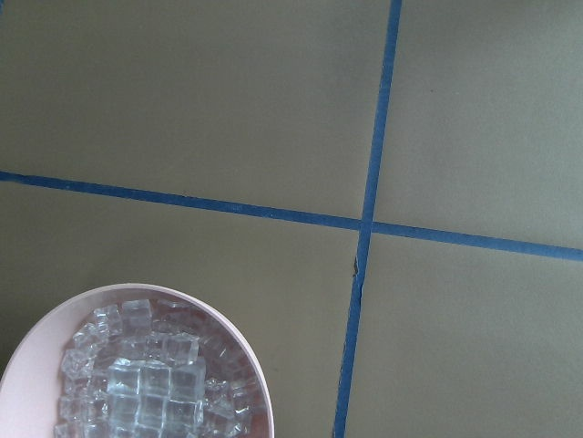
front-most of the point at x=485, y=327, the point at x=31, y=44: the point at x=485, y=327
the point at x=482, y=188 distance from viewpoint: 382 millimeters
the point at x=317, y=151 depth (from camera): 397 millimeters
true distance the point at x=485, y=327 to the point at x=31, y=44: 520 millimeters
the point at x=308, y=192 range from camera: 394 millimeters
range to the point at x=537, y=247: 374 millimeters
